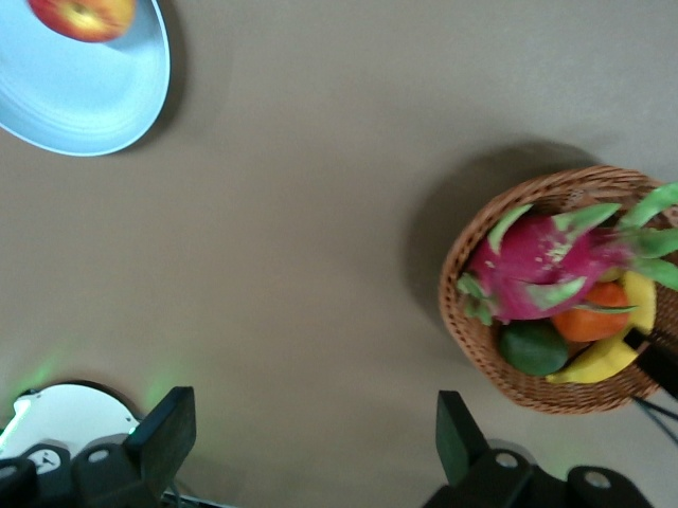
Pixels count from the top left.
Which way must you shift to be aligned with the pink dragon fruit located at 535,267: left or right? Right
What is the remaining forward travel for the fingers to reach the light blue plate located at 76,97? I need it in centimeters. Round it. 22cm
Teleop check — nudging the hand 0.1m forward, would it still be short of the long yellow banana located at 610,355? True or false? True
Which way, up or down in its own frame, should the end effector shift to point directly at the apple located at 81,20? Up
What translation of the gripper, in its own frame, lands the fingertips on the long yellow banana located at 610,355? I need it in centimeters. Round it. Right by 30cm, then down by 6cm, then forward by 27cm
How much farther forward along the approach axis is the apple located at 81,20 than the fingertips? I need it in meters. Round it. 0.13m
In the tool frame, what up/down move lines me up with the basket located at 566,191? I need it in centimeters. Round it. Up by 10cm
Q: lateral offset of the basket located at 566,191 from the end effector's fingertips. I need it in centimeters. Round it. Right by 19cm
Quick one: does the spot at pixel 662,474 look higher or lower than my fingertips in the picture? Lower
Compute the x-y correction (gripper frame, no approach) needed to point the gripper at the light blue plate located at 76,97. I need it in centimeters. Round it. Left by 23cm, then up by 19cm
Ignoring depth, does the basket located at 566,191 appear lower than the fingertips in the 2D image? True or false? False
